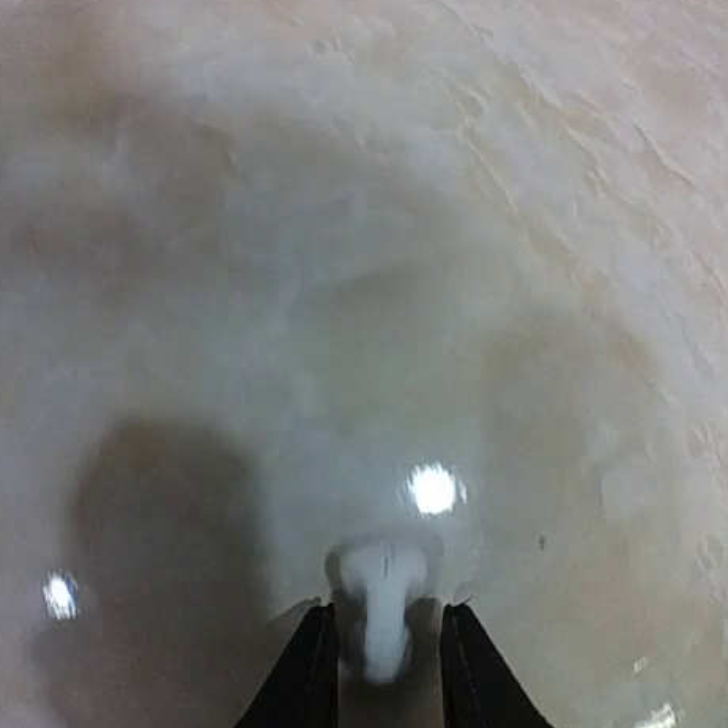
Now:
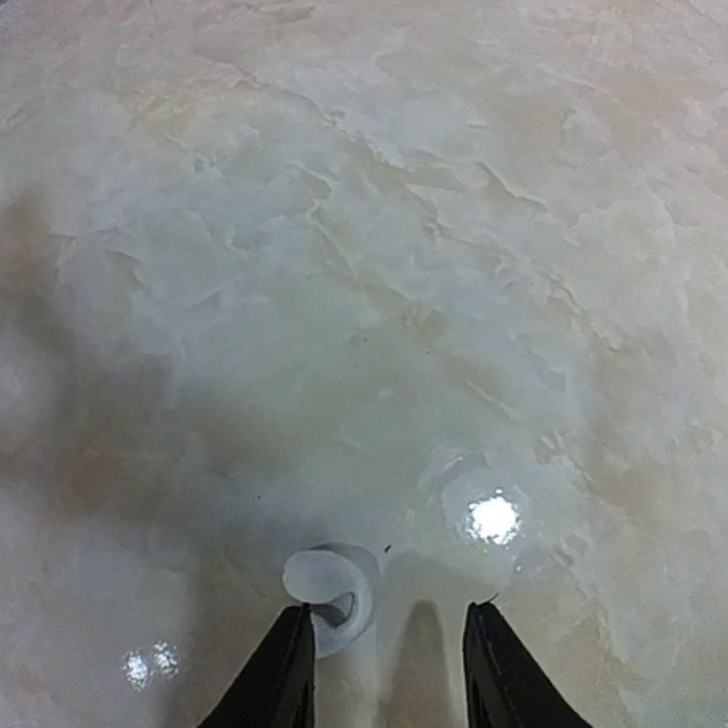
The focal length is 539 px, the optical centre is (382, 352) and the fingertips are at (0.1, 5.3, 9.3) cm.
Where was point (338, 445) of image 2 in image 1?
[496, 409]
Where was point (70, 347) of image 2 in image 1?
[127, 237]
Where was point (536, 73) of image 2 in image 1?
[676, 49]
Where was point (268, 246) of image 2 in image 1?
[411, 156]
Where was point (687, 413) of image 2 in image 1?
out of view
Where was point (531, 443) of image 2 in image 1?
[685, 434]
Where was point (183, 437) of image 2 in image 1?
[294, 377]
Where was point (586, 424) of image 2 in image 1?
out of view
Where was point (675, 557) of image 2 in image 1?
out of view
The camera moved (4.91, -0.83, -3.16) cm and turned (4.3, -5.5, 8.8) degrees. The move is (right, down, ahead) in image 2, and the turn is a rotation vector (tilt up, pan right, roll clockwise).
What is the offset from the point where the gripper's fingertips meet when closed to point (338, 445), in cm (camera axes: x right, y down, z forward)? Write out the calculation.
Same point in image 1: (496, 409)
Lens distortion: small
Without the rotation = (496, 409) rotated by (-4.3, 5.5, -8.8) degrees = (563, 429)
Disparity in x = 563 - 338 = 225 px
Pixels from centre = 563 - 382 = 181 px
Depth = (focal length * move right - pixels from centre * move ahead) / disparity = (539 * 4.91 - 181 * (-3.16)) / 225 = (2646.49 - (-571.96)) / 225 = 3218.45 / 225 = 14.3 cm
Right of the camera = (x - centre x) * depth / focal length = (338 - 382) * 14.3 / 539 = -1.2 cm
Down from the camera = (y - centre y) * depth / focal length = (445 - 352) * 14.3 / 539 = 2.5 cm
From the fingertips = (right, down, depth) - fingertips = (-1.2, 2.5, 14.3) - (0.1, 5.3, 9.3) = (-1.3, -2.8, 5.0) cm
Between the fingers? no
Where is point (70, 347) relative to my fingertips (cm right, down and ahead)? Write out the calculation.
Same point in image 1: (127, 237)
Lens distortion: too large to triangulate
Estimated depth: about 15.3 cm
Right of the camera: about -10.0 cm
Down from the camera: about -0.2 cm
From the fingertips = (right, down, depth) - fingertips = (-10.0, -0.2, 15.3) - (0.1, 5.3, 9.3) = (-10.1, -5.5, 6.0) cm
Between the fingers? no
